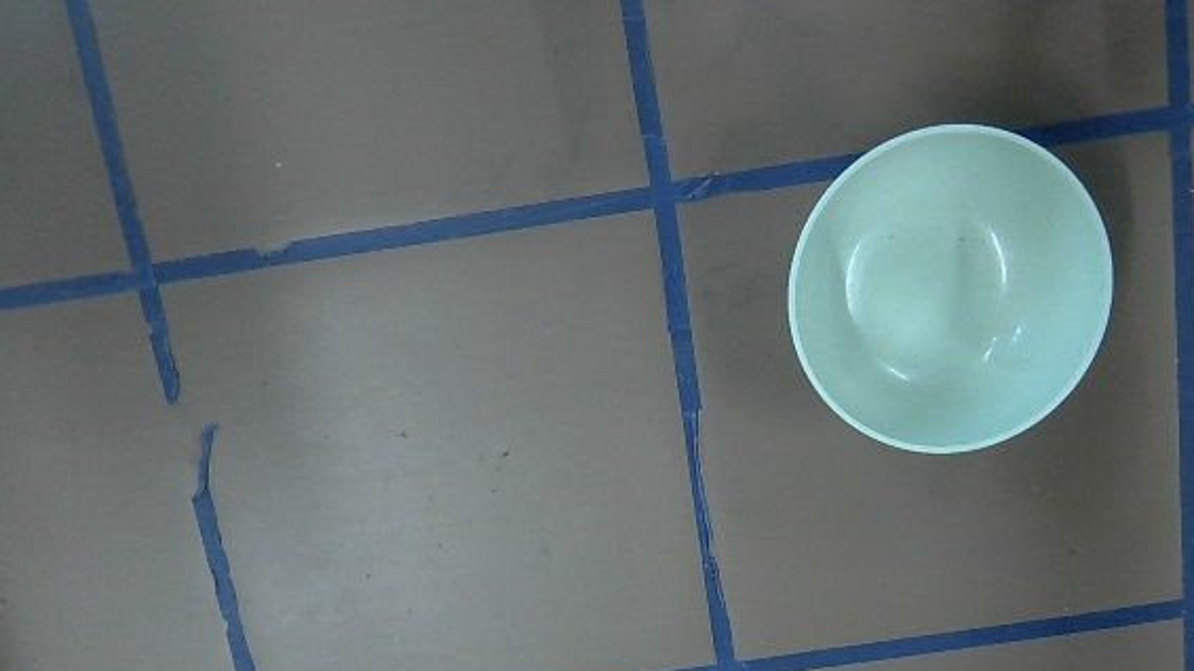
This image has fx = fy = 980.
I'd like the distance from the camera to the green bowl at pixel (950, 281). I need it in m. It's 0.458 m away.
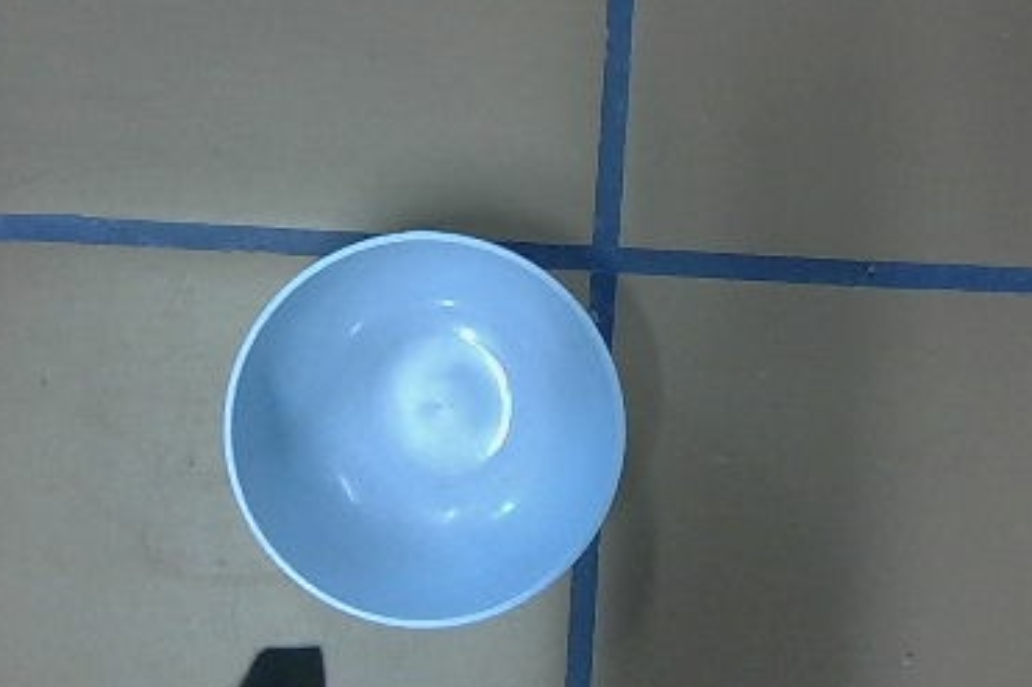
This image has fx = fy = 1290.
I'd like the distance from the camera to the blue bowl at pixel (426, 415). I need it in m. It's 0.491 m away.
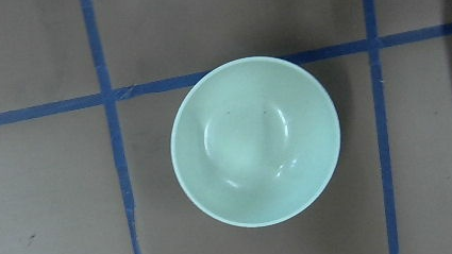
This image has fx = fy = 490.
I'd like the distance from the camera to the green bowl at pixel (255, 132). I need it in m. It's 0.444 m away.
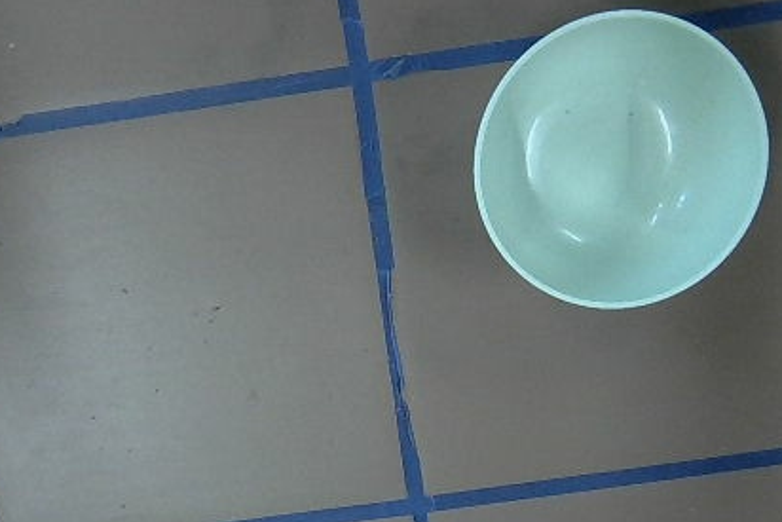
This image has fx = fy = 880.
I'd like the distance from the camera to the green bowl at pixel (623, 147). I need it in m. It's 0.454 m away.
